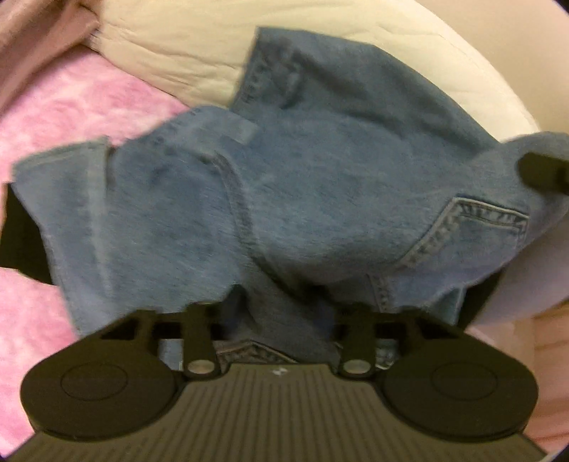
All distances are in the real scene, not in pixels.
The vector from the spot at (311, 57) to the spot at (181, 41) has a length of 14.9 centimetres.
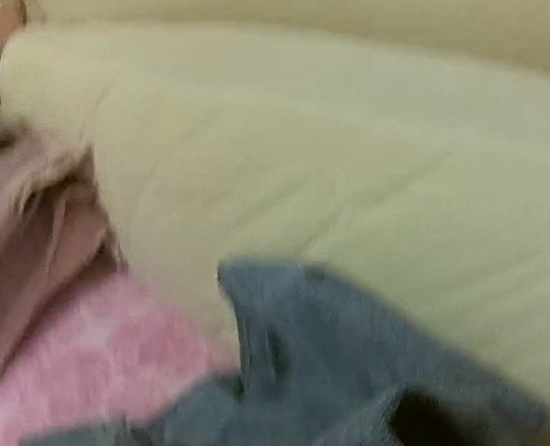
The vector from the spot at (47, 197) to the spot at (535, 11) has a length of 57.8 centimetres.
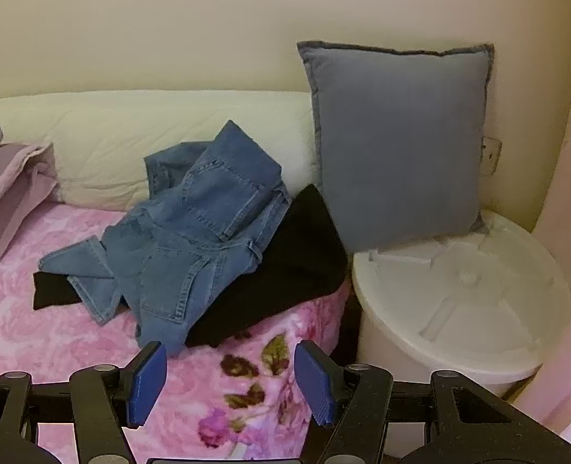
The vector from the spot at (489, 248) to the spot at (307, 251) has a length of 43.3 centimetres.
